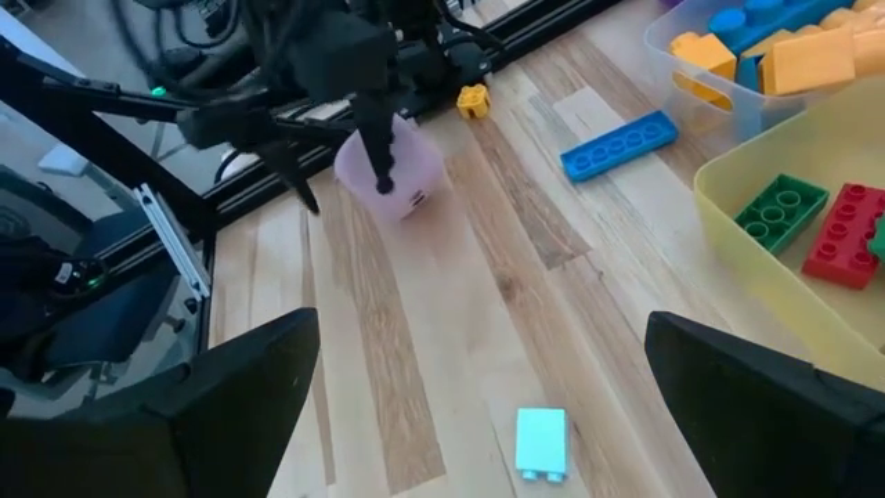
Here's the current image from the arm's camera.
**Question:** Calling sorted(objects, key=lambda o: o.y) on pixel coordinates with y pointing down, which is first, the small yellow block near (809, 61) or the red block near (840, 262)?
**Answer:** the small yellow block

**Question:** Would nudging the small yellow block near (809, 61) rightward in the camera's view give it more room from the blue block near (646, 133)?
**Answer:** yes

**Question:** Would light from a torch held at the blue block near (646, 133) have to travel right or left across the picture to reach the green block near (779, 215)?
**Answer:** right

